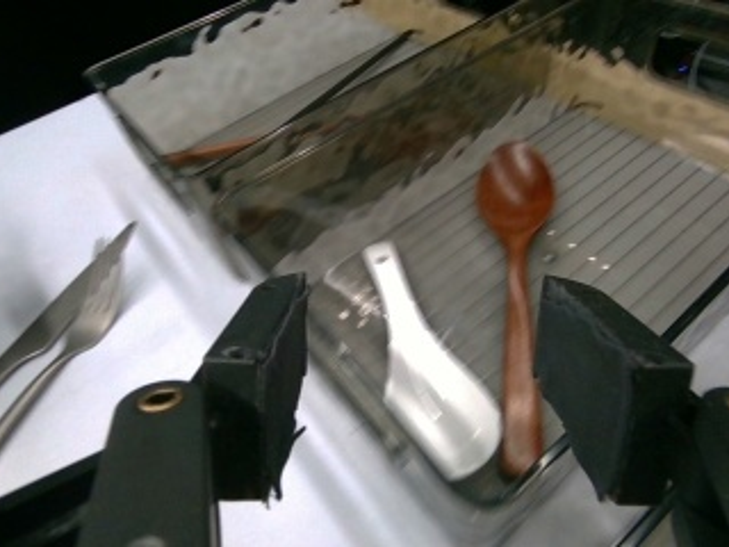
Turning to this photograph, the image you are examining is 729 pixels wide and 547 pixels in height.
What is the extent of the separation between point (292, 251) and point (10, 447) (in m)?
0.164

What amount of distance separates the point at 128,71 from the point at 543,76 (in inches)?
10.17

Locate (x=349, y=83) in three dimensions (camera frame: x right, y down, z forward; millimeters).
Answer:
(-11, -149, 387)

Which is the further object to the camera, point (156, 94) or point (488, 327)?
point (156, 94)

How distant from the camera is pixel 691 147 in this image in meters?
0.281

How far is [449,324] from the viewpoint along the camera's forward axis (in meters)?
0.237

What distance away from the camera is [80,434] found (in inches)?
9.15

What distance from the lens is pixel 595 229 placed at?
0.850ft

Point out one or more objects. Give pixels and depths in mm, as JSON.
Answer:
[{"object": "brown wooden spoon", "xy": [515, 263], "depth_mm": 238}, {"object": "white spoon", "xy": [427, 377], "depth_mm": 209}]

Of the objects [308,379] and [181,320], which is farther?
[181,320]

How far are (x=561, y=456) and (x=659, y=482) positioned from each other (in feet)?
0.147

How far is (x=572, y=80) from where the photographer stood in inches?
12.29

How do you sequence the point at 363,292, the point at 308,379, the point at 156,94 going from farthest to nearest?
1. the point at 156,94
2. the point at 363,292
3. the point at 308,379

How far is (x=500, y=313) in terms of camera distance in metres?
0.236

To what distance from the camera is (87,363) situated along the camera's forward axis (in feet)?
0.846

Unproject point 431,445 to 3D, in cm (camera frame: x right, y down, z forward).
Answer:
(2.7, 6.8, 19.6)

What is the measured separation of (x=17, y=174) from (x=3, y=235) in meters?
0.071

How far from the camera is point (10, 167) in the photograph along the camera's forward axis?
391 millimetres
